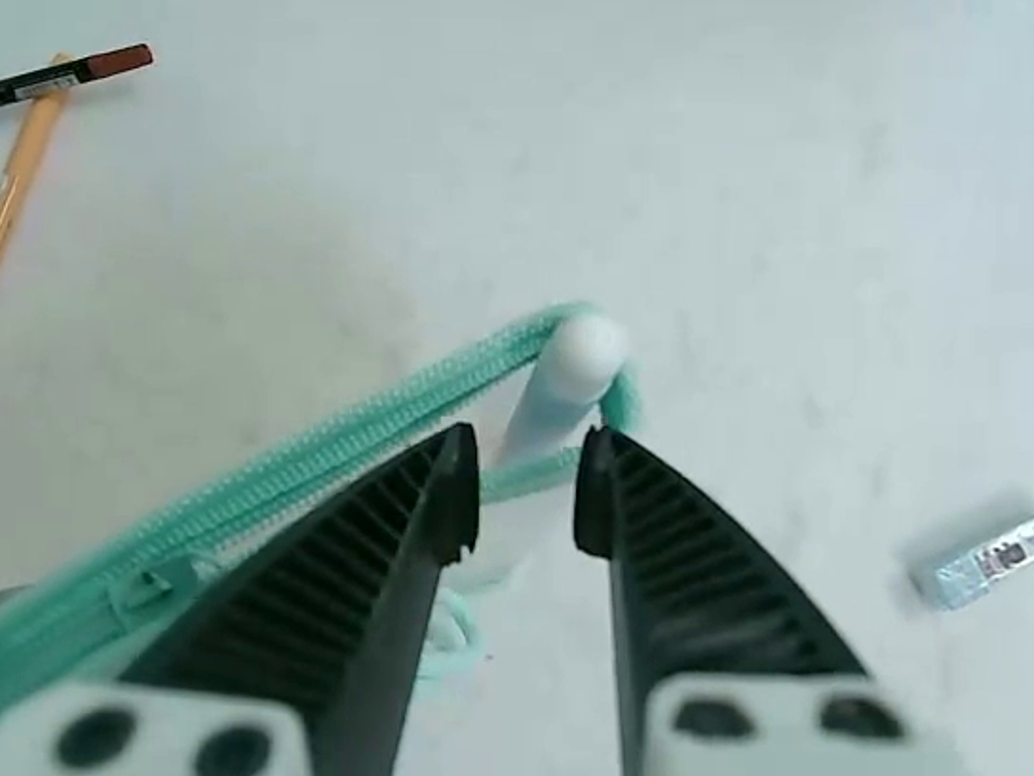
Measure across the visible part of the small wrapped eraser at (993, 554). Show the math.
Real size ≈ 2.0 cm
Edges: (980, 529), (1004, 576)
Apparent size = √((1004 − 980)² + (576 − 529)²) = 53 px
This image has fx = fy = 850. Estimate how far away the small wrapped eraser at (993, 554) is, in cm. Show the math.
Distance = focal length × real size / apparent size = 850 × 2.0 / 53 = 32.1 cm
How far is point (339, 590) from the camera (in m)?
0.096
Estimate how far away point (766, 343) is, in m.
0.363
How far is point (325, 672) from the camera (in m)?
0.084
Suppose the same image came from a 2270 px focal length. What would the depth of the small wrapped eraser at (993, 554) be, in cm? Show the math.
Distance = focal length × real size / apparent size = 2270 × 2.0 / 53 = 85.7 cm
